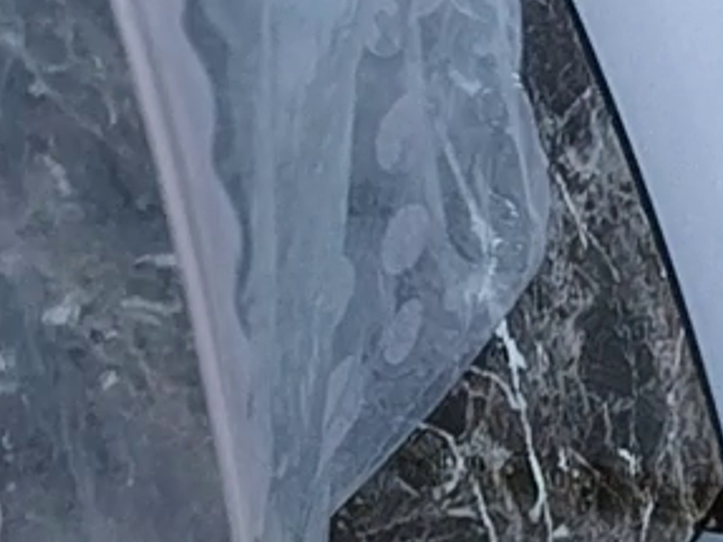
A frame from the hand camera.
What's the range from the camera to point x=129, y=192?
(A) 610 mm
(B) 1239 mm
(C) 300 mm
(C)
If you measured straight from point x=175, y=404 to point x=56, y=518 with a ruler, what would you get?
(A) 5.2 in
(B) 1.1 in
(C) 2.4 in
(C)
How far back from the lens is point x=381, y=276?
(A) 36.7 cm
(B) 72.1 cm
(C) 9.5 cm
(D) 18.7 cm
(A)
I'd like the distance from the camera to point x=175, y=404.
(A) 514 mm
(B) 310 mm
(B)
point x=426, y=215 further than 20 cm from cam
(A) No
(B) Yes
(B)
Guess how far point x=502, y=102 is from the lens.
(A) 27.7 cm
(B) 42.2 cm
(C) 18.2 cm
(B)
